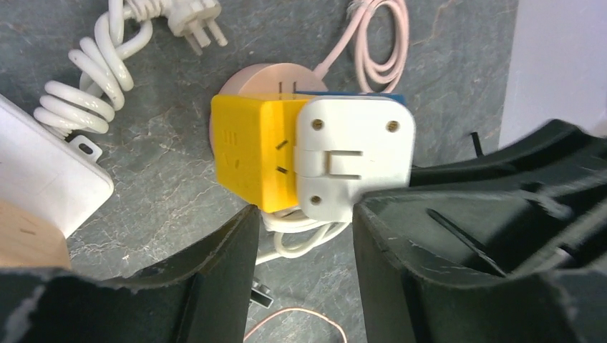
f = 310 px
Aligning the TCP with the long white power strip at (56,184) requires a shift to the left.
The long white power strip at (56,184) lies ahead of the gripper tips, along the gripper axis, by 1.1 centimeters.
